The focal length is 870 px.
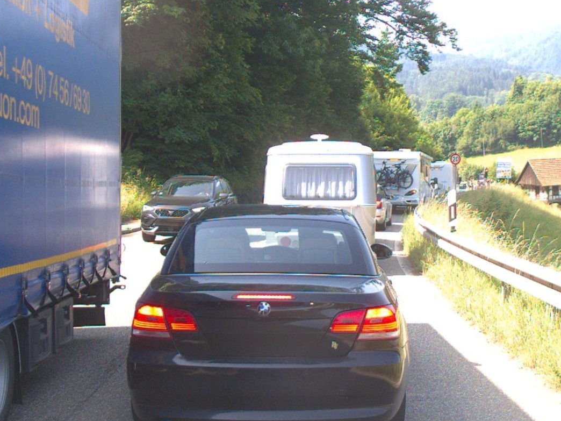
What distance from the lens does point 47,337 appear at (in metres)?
6.45

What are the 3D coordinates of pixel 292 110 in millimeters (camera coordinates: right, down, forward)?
(650, -5169, 46907)

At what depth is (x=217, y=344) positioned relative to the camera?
15.5ft

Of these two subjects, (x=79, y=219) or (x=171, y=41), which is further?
(x=171, y=41)

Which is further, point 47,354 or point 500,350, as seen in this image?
point 500,350

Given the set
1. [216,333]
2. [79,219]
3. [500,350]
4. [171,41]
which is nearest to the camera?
[216,333]

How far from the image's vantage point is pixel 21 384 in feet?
19.1

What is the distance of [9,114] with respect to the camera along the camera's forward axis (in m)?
5.14

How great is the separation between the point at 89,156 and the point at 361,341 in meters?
3.62

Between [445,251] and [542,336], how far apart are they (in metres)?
7.53

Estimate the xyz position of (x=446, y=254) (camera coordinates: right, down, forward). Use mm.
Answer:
(2897, 730, 15141)

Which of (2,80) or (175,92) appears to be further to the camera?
(175,92)

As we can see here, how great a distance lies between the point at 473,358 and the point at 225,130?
30463mm

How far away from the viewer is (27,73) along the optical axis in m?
5.63

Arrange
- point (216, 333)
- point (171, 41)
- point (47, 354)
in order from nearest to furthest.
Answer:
point (216, 333)
point (47, 354)
point (171, 41)

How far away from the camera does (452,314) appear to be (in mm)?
10319

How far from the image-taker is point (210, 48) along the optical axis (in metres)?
36.9

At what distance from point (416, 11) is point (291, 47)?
2826cm

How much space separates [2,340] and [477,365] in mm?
3985

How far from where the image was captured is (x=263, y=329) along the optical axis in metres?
4.72

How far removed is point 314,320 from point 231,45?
34.7m

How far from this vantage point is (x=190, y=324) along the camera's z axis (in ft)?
15.5

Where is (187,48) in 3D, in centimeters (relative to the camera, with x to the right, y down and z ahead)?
(-361, -597, 3354)
